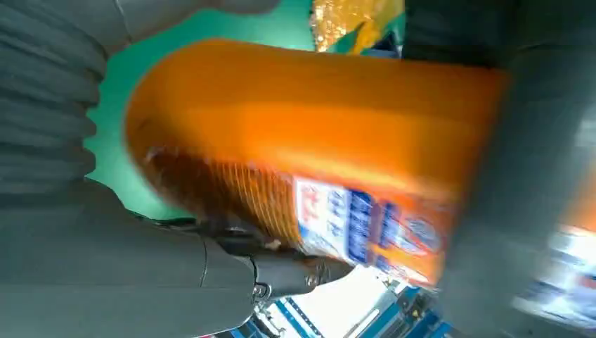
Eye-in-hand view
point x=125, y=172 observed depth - 15 inches
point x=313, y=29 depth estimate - 18 inches
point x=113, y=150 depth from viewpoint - 13 inches
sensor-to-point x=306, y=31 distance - 18 inches
